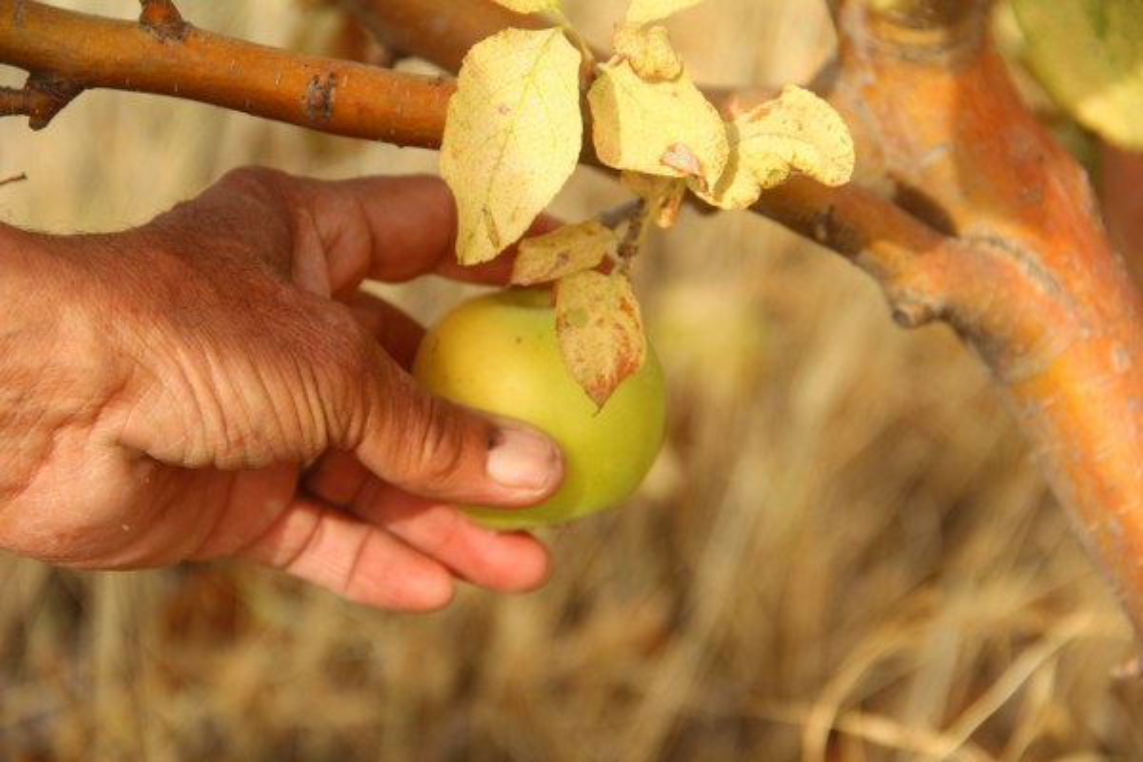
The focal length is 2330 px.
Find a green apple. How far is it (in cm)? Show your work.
Location: (545, 399)
Endpoints: (448, 313), (637, 484)
Span in pixels = √((637 − 448)² + (484 − 313)²) = 255 px
True span ≈ 7.6 cm
Distance = focal length × true span / span in pixels = 2330 × 7.6 / 255 = 69.4 cm
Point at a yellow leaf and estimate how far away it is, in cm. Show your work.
Location: (511, 136)
Endpoints: (479, 261), (538, 31)
Span in pixels = √((538 − 479)² + (261 − 31)²) = 237 px
True span ≈ 5.4 cm
Distance = focal length × true span / span in pixels = 2330 × 5.4 / 237 = 53.1 cm
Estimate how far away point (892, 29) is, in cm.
62.1
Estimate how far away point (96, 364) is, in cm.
62.3
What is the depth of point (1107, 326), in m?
0.64
